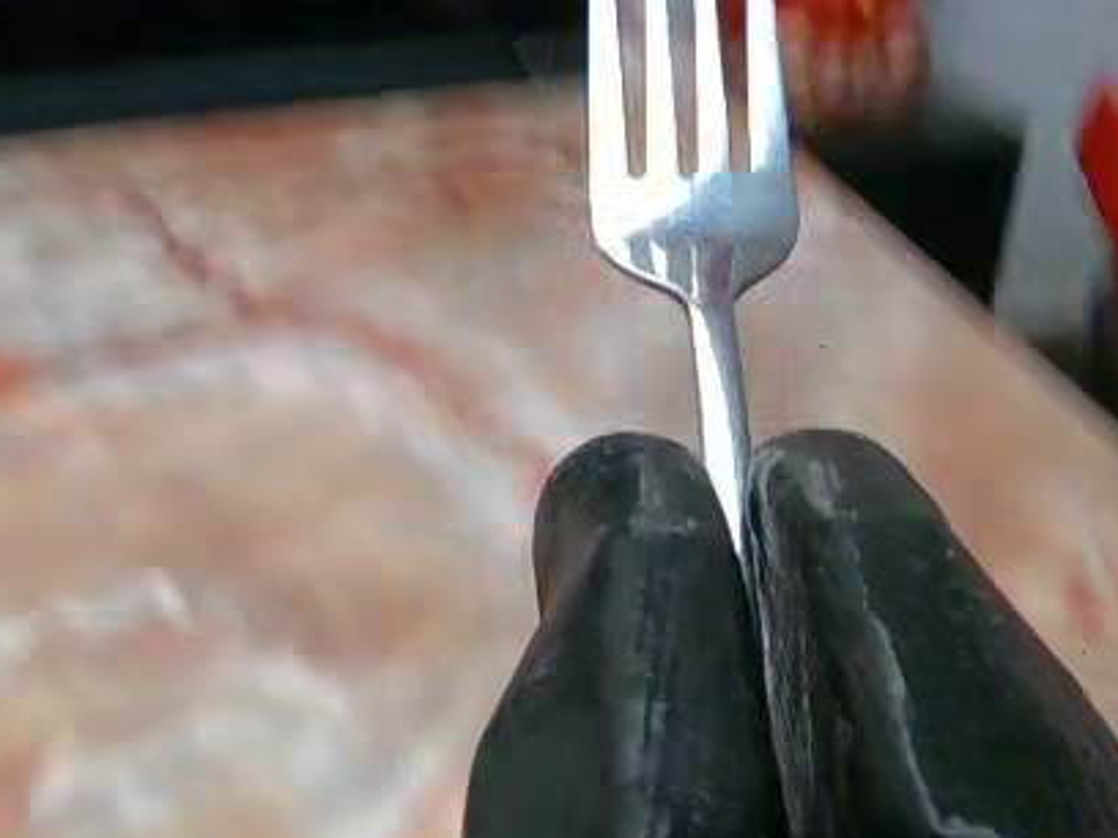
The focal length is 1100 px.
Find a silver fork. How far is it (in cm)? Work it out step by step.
Position in the image: (700, 234)
Endpoints: (593, 220), (796, 220)
Size in the image = 796 - 593 = 203 px
True size ~ 2.3 cm
Depth = focal length * true size / size in the image = 1100 * 2.3 / 203 = 12.5 cm
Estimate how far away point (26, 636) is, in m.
0.32
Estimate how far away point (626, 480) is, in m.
0.09
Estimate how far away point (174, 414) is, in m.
0.43
